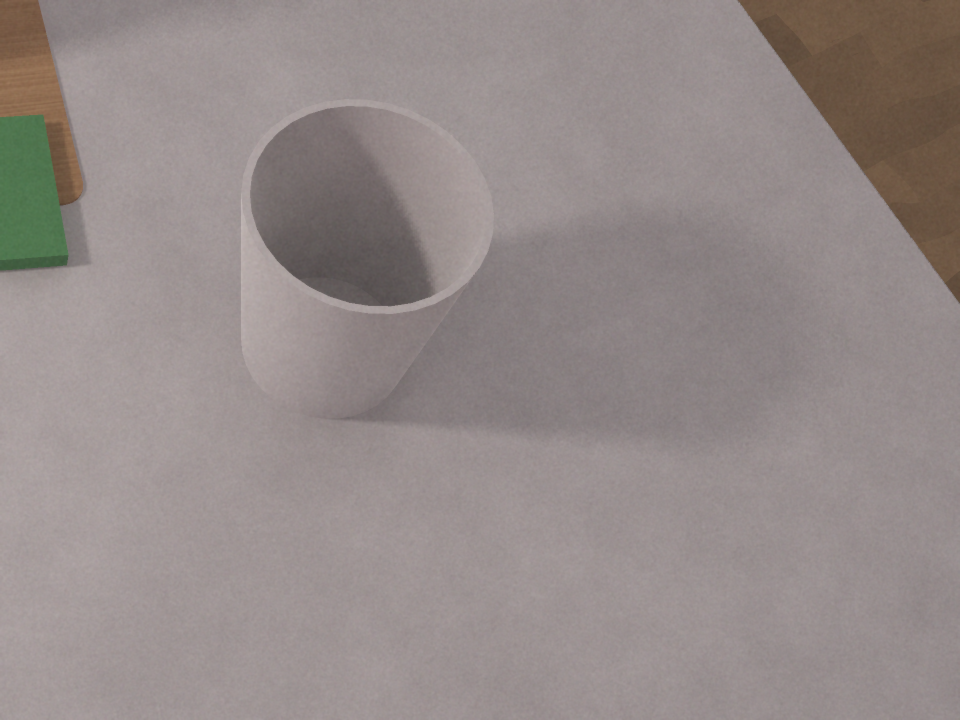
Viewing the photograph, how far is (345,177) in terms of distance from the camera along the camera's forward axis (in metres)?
1.017

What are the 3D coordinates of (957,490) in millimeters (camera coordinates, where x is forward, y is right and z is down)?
(1077, 185, 51)

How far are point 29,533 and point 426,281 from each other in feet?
0.564

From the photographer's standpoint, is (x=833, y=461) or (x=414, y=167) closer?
(x=414, y=167)

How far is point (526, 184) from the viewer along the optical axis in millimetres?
1108

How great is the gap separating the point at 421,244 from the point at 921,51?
1213mm

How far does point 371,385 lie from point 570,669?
0.125m

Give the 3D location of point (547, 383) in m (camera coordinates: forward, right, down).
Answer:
(1.063, 0.026, 0.009)

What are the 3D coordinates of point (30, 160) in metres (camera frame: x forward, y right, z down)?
(1.054, -0.170, -0.076)

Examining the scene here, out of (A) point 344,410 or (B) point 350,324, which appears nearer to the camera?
(B) point 350,324

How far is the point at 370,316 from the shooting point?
94.7 centimetres

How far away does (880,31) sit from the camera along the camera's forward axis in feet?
7.109

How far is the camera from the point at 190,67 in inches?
43.40

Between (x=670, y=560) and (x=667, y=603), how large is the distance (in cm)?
1.8

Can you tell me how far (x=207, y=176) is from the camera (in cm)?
107.8

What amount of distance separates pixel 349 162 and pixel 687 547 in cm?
19.1

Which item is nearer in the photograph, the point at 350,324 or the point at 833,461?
the point at 350,324

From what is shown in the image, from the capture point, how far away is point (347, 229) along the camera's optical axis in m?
1.039

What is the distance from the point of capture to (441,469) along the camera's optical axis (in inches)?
40.70

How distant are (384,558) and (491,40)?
0.245 metres

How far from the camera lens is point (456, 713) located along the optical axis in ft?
3.231
